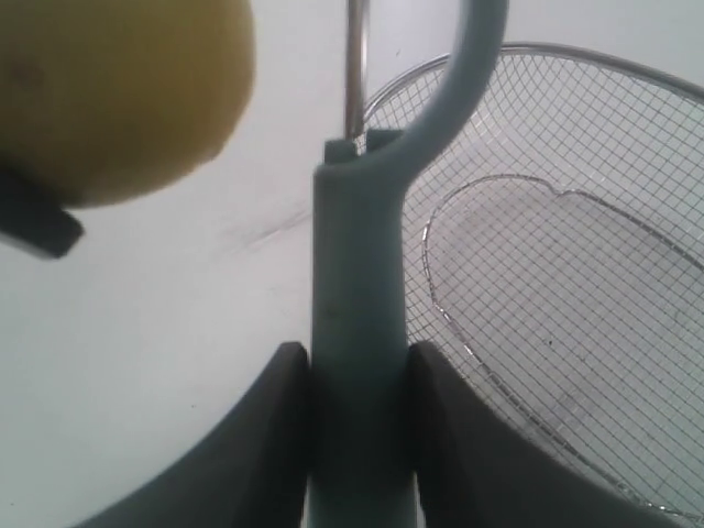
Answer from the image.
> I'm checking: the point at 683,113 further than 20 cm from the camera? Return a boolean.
true
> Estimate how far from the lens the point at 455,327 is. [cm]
29.2 cm
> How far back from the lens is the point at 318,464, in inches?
4.0 in
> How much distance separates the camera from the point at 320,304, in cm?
10.6 cm
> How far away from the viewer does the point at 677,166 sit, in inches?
12.1 in
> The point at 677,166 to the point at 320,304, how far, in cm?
28.0 cm
